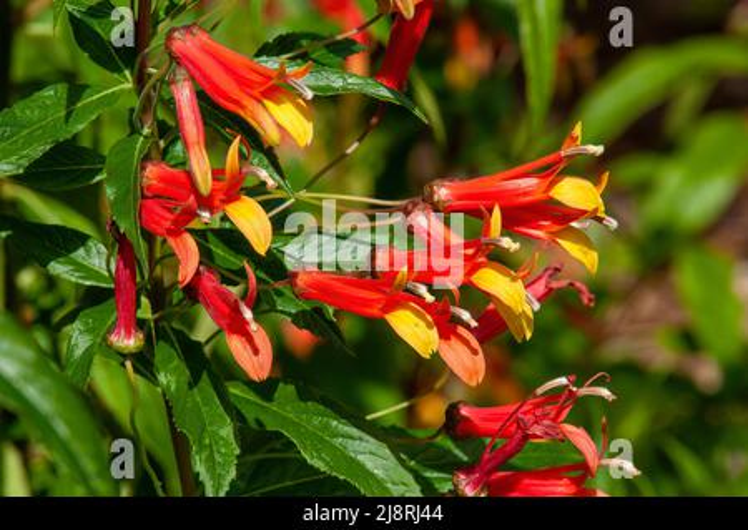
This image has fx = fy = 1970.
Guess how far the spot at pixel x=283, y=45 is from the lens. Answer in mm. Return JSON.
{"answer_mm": 439}
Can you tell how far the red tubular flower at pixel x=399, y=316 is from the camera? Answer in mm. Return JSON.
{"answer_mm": 419}
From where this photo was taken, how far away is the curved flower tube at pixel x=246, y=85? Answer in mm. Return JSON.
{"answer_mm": 406}
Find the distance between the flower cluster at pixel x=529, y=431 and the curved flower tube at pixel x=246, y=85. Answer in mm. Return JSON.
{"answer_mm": 99}
